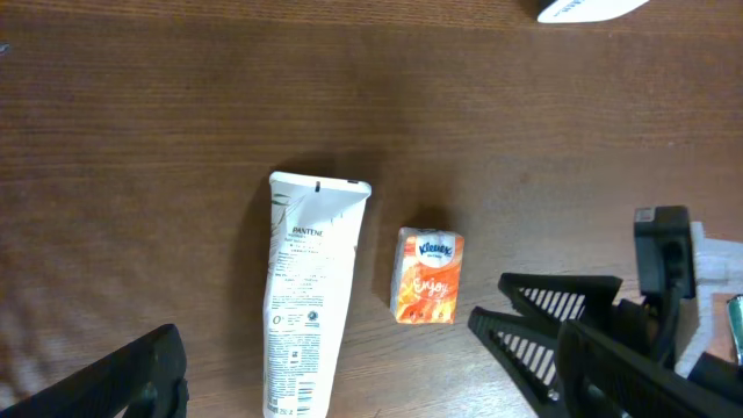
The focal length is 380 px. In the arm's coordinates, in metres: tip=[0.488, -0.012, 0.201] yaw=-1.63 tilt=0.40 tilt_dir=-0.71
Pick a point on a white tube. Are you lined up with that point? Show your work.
White tube: pixel (318, 203)
Spot straight below the gripper: (307, 223)
Error right in the picture ≈ 0.008 m
Error up in the picture ≈ 0.014 m
Picture right, in the arm's axes = (cos(yaw), sin(yaw)) = (cos(-1.63), sin(-1.63)) = (-0.059, -0.998)
Picture up, in the arm's axes = (-sin(yaw), cos(yaw)) = (0.998, -0.059)
Move = error right · picture right + error up · picture up = 0.008 · (-0.059, -0.998) + 0.014 · (0.998, -0.059) = (0.013, -0.009) m
Target = tip + move = (0.488, -0.012) + (0.013, -0.009) = (0.501, -0.021) m
Length of the move = √(0.013² + (-0.009)²) = 0.016 m
Lined up (within 0.02 m)? 0.016 < 0.02, so yes
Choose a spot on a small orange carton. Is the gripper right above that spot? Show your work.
Small orange carton: pixel (430, 247)
Spot straight below the gripper: (307, 223)
Error right in the picture ≈ 0.097 m
Error up in the picture ≈ -0.023 m
Picture right, in the arm's axes = (cos(yaw), sin(yaw)) = (cos(-1.63), sin(-1.63)) = (-0.059, -0.998)
Picture up, in the arm's axes = (-sin(yaw), cos(yaw)) = (0.998, -0.059)
Move = error right · picture right + error up · picture up = 0.097 · (-0.059, -0.998) + (-0.023) · (0.998, -0.059) = (-0.029, -0.095) m
Target = tip + move = (0.488, -0.012) + (-0.029, -0.095) = (0.459, -0.107) m
Length of the move = √((-0.029)² + (-0.095)²) = 0.099 m
Lined up (within 0.02 m)? 0.099 ≥ 0.02, so no
